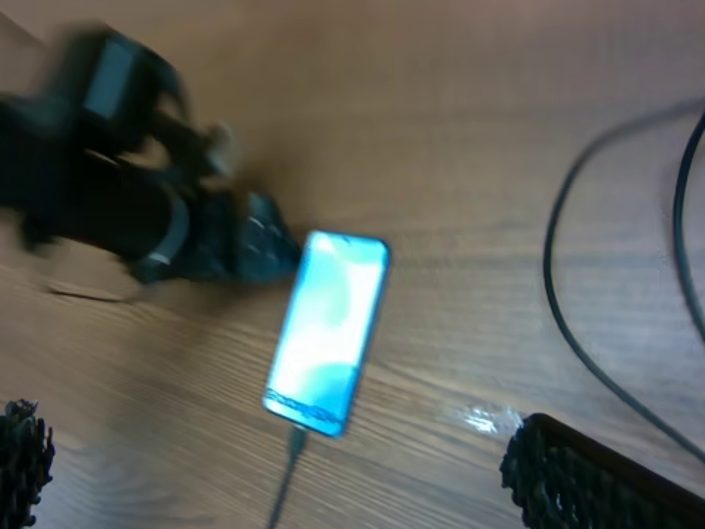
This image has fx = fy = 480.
Taken left-right from the claw, the phone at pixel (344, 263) is located 43 millimeters right.
